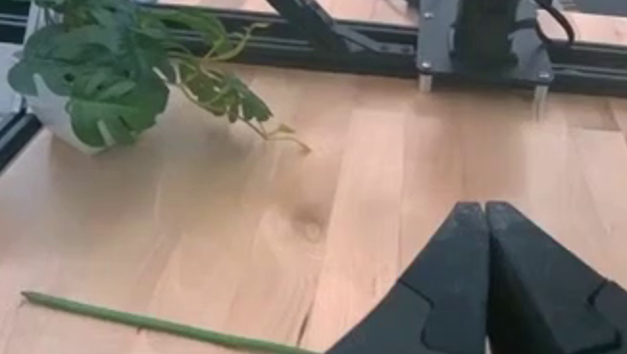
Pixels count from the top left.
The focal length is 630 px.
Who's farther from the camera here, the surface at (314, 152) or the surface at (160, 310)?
The surface at (314, 152)

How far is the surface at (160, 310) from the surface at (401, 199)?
17.2 cm

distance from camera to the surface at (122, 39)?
42.5 cm

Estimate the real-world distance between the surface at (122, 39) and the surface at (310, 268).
19.1 cm

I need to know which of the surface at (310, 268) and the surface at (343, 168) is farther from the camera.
The surface at (343, 168)

